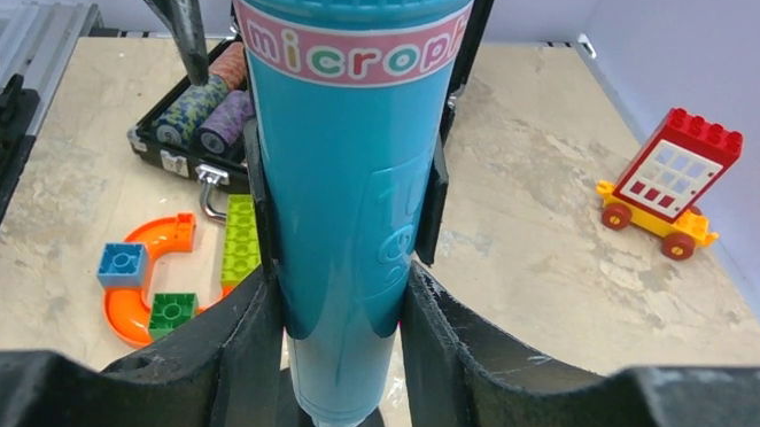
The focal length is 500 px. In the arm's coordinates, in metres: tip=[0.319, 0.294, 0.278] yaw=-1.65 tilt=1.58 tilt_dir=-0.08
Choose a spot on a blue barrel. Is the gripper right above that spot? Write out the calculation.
Blue barrel: pixel (344, 215)
Where the gripper would land: below the picture
Offset right in the picture ≈ -0.004 m
Offset up in the picture ≈ -0.021 m, ignoring height (the point only appears above the landing spot because of the viewpoint)
Picture right, in the arm's axes = (cos(yaw), sin(yaw)) = (cos(-1.65), sin(-1.65)) = (-0.079, -0.997)
Picture up, in the arm's axes = (-sin(yaw), cos(yaw)) = (0.997, -0.079)
Move = offset right × picture right + offset up × picture up = -0.004 × (-0.079, -0.997) + (-0.021) × (0.997, -0.079) = (-0.021, 0.006) m
Target = tip + move = (0.319, 0.294) + (-0.021, 0.006) = (0.298, 0.300) m
Distance to move = √((-0.021)² + 0.006²) = 0.022 m
Lined up (within 0.02 m)? 0.022 ≥ 0.02, so no
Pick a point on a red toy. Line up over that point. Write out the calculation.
Red toy: pixel (669, 173)
Where the gripper would land: below the picture
Offset right in the picture ≈ 0.320 m
Offset up in the picture ≈ 0.261 m
Picture right, in the arm's axes = (cos(yaw), sin(yaw)) = (cos(-1.65), sin(-1.65)) = (-0.079, -0.997)
Picture up, in the arm's axes = (-sin(yaw), cos(yaw)) = (0.997, -0.079)
Move = offset right × picture right + offset up × picture up = 0.320 × (-0.079, -0.997) + 0.261 × (0.997, -0.079) = (0.235, -0.340) m
Target = tip + move = (0.319, 0.294) + (0.235, -0.340) = (0.554, -0.046) m
Distance to move = √(0.235² + (-0.340)²) = 0.413 m
Lined up before the move (within 0.02 m)? 0.413 ≥ 0.02, so no
